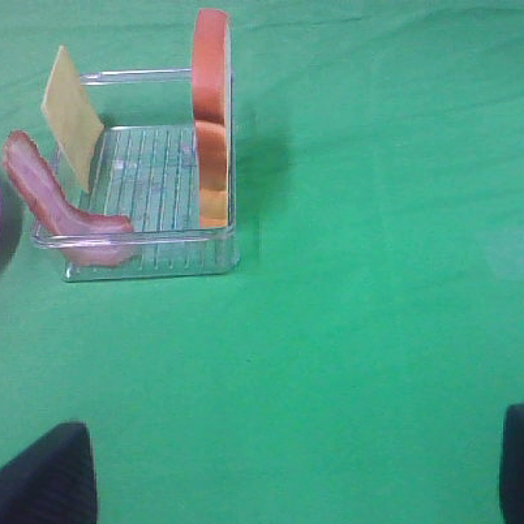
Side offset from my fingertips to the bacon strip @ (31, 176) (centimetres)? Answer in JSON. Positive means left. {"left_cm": 15.9}
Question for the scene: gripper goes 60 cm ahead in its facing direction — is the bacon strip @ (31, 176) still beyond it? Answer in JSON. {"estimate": false}
